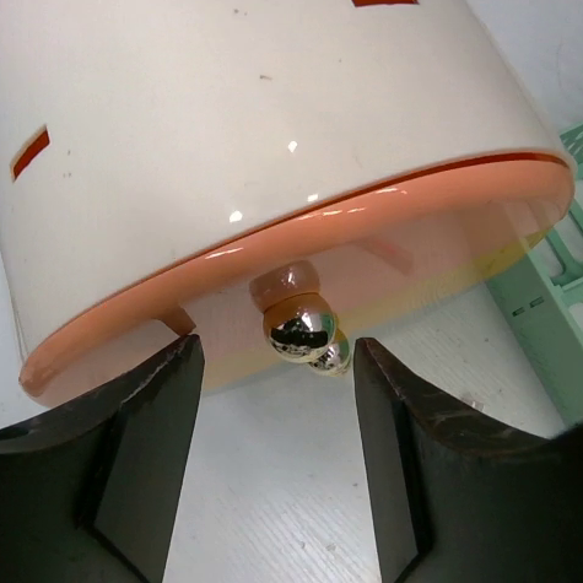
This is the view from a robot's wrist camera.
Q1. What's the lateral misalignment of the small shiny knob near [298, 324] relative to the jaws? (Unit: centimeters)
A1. right by 0.7

